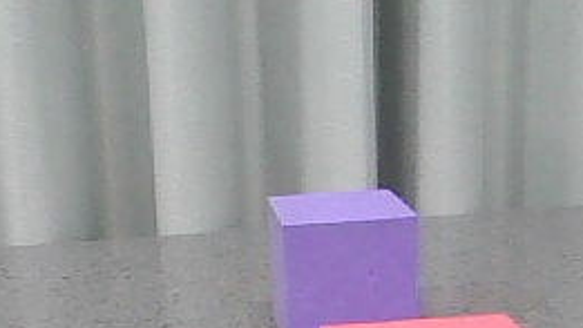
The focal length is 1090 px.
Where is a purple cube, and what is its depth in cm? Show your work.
Location: (345, 246)
Edges: (273, 274), (418, 266)
Size in the image = sqrt((418 - 273)**2 + (274 - 266)**2) = 145 px
True size ~ 6.5 cm
Distance from the camera = focal length * true size / size in the image = 1090 * 6.5 / 145 = 48.9 cm
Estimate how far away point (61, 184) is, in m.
0.707
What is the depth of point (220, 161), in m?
0.717
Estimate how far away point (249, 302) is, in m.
0.569
